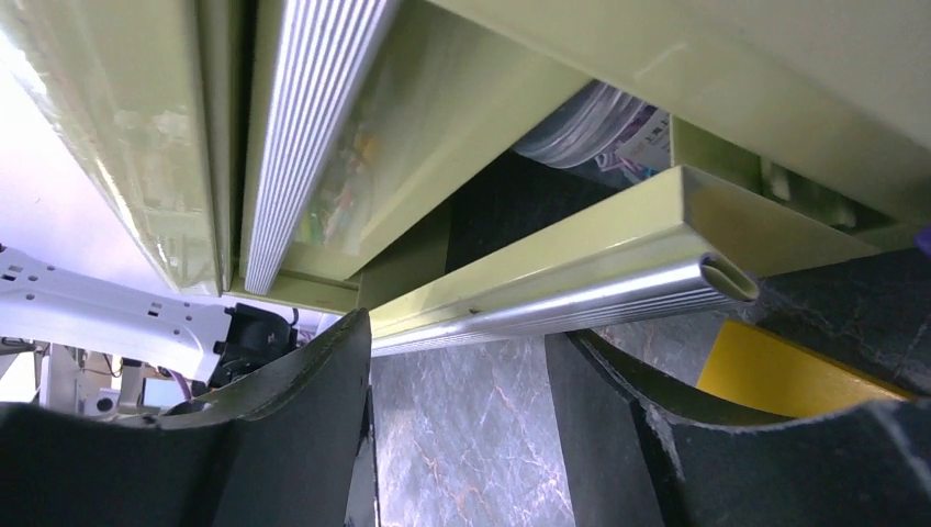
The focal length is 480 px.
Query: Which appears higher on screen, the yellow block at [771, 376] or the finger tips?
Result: In the frame, the finger tips appear higher than the yellow block at [771, 376].
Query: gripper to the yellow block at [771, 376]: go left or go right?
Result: To grasp the yellow block at [771, 376], the jaws have to slide right.
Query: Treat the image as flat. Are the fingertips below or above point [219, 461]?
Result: In the image, the fingertips are above point [219, 461].
